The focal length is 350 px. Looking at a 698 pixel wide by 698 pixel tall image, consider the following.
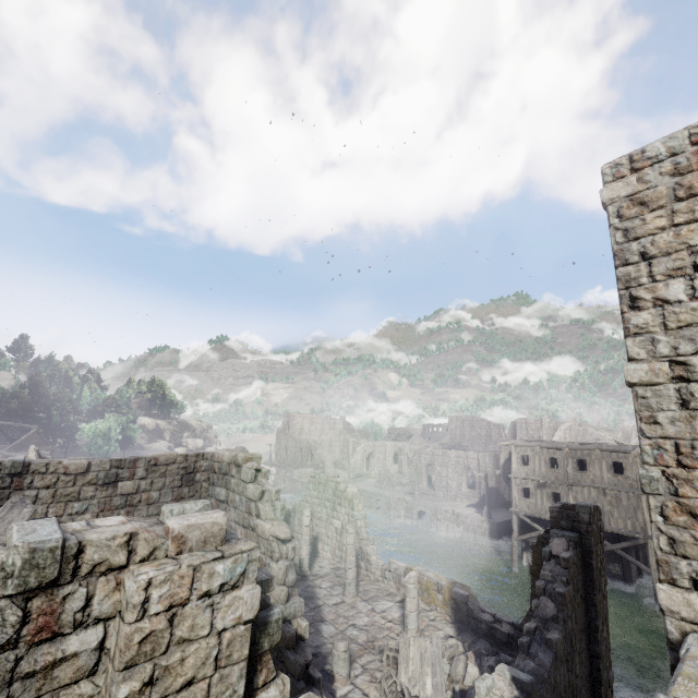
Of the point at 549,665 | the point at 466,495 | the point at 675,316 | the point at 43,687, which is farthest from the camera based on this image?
the point at 466,495

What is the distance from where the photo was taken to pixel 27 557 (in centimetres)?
289

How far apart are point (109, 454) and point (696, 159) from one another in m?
73.8

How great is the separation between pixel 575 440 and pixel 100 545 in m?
75.0

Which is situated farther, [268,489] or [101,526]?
[268,489]

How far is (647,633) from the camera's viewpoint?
67.3 feet

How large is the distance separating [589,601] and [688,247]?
12.7m

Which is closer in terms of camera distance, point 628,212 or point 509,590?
point 628,212

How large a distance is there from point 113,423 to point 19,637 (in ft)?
231

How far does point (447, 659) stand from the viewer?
12.1m

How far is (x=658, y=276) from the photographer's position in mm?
4559

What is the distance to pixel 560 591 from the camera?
34.3 feet

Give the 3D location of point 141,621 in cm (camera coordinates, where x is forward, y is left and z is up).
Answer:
(316, 188, -246)

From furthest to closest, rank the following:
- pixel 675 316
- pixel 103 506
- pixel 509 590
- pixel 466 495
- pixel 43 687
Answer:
pixel 466 495 → pixel 509 590 → pixel 103 506 → pixel 675 316 → pixel 43 687

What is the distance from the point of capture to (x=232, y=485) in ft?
38.5

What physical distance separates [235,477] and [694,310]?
11976 mm

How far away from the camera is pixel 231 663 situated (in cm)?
365

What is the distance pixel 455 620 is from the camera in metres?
15.2

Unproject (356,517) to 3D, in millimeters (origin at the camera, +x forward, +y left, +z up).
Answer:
(20297, -412, -9800)

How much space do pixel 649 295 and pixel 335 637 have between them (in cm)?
1579

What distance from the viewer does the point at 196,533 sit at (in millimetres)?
3809

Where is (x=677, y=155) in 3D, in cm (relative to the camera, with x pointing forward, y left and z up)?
(459, -432, 255)

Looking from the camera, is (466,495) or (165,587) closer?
(165,587)
